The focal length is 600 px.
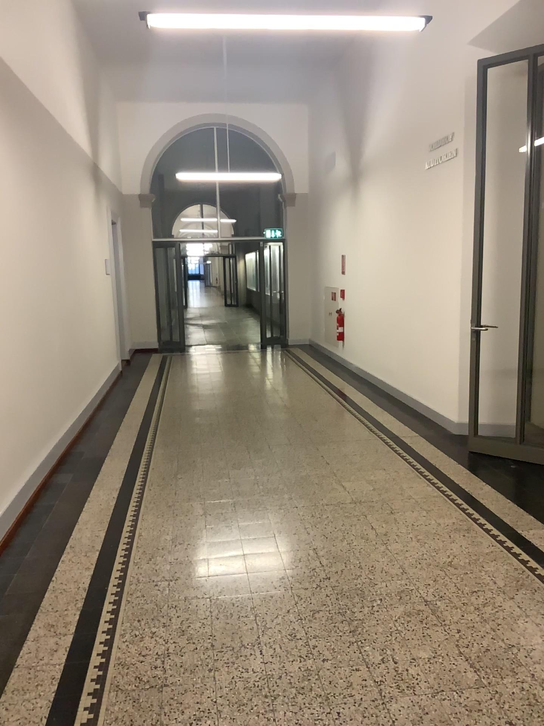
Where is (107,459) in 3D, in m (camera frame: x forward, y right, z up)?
(4.92, -1.33, -0.85)

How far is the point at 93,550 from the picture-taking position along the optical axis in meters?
3.40

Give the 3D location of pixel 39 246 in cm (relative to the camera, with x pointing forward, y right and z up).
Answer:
(462, -177, 83)

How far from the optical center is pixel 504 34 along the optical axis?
4.63m

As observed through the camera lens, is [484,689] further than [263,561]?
No

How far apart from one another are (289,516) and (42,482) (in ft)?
6.09

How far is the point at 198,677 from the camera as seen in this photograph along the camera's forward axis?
2.34 m

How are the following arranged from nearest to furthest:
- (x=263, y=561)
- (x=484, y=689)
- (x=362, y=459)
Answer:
(x=484, y=689) → (x=263, y=561) → (x=362, y=459)

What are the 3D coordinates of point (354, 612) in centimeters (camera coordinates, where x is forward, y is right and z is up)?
(274, 38, -117)

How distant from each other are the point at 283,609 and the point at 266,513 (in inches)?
43.7

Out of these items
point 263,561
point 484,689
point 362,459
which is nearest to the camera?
point 484,689

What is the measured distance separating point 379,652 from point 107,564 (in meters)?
1.53

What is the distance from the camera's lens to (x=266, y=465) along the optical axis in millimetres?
4789

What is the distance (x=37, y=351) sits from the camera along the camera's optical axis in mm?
4434

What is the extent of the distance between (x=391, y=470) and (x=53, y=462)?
263cm

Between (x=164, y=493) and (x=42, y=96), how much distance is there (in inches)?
128

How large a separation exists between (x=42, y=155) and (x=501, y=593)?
436 centimetres

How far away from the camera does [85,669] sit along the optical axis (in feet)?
7.87

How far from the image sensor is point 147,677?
2344mm

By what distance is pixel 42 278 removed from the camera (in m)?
4.67

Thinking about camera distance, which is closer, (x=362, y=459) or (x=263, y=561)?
(x=263, y=561)

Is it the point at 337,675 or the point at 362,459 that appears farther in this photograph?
the point at 362,459

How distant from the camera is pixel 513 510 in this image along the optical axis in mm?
3750
